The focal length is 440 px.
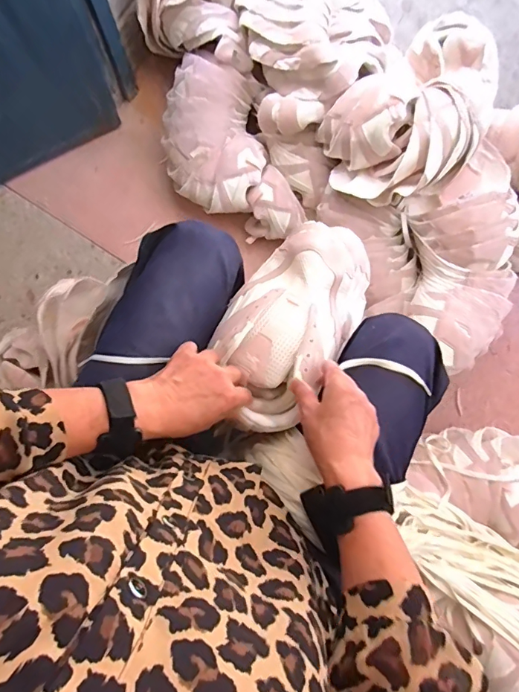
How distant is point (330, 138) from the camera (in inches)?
33.35

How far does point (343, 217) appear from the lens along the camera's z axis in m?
0.847

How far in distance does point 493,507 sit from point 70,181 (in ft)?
3.503

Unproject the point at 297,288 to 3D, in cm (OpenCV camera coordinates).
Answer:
(4.3, -6.5, 50.3)

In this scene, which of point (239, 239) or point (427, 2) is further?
point (427, 2)

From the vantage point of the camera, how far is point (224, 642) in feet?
0.729

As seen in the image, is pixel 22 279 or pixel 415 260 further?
pixel 22 279

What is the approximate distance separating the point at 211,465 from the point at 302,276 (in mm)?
231

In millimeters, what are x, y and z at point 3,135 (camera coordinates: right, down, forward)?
(-499, -410, 863)

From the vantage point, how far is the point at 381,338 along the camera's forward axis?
50.9cm

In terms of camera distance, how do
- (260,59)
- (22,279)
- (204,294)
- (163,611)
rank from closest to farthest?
(163,611) → (204,294) → (260,59) → (22,279)

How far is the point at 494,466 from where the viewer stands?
2.495ft

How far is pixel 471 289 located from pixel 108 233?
74.7 centimetres

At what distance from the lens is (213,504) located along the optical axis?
1.171 feet

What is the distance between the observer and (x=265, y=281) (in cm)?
53.3

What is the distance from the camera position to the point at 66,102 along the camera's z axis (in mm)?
852

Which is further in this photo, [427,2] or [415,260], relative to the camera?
[427,2]

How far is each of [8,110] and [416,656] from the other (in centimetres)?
99.4

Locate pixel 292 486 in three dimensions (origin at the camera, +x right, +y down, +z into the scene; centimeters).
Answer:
(3.3, 14.2, 44.9)

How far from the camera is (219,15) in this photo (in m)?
0.864

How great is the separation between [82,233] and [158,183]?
203mm

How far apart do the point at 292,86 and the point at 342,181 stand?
8.52 inches

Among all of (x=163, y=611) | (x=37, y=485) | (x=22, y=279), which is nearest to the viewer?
(x=163, y=611)
